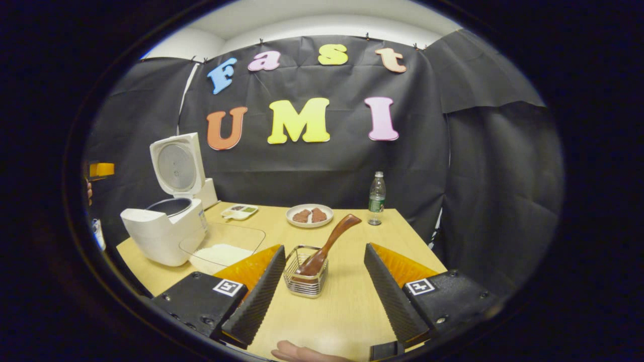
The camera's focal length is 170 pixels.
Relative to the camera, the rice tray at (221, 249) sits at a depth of 39.2 cm.
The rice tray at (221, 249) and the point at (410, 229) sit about 67.0 cm from each other.
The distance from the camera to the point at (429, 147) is 78.6 cm.
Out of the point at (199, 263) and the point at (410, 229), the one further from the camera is the point at (410, 229).
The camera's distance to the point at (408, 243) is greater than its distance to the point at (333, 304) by 21.3 cm.
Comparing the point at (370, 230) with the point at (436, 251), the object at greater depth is the point at (436, 251).
